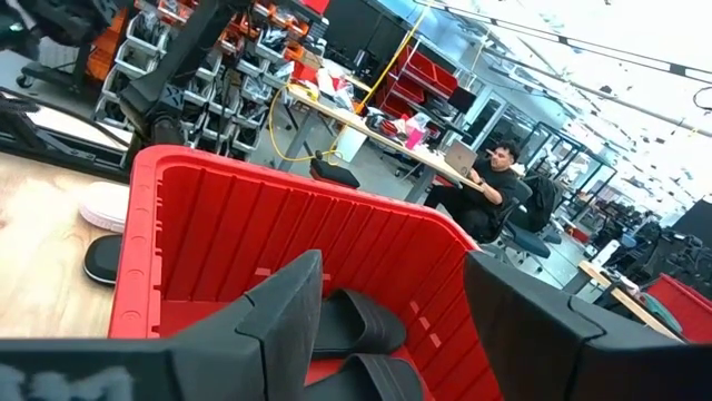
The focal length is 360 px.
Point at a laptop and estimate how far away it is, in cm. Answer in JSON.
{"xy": [461, 156], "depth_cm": 290.2}
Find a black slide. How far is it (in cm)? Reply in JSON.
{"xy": [362, 329], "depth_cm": 49.5}
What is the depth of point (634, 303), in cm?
189.5
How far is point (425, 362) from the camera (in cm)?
54.4
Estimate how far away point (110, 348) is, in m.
0.034
